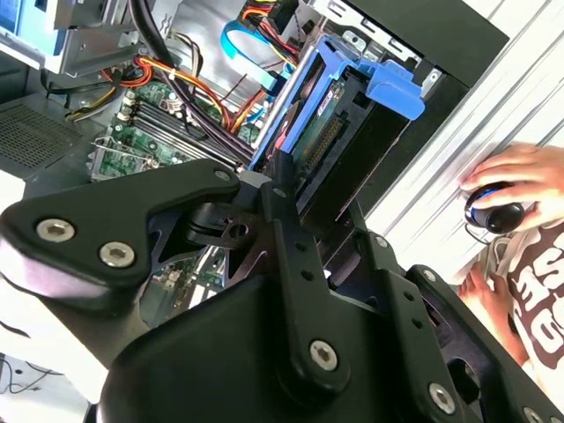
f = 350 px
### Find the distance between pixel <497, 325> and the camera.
651 mm

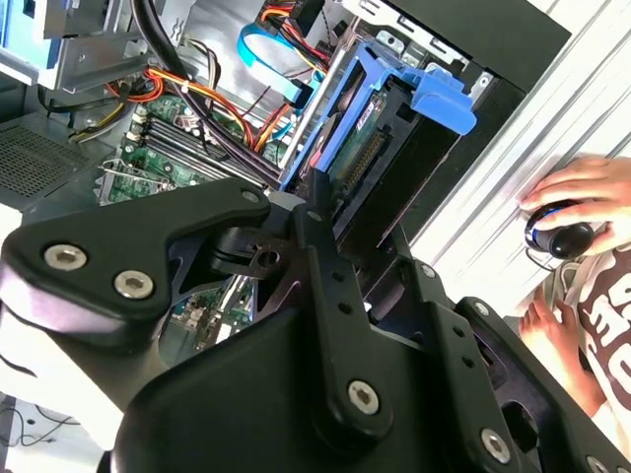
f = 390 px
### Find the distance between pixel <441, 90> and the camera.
111 mm

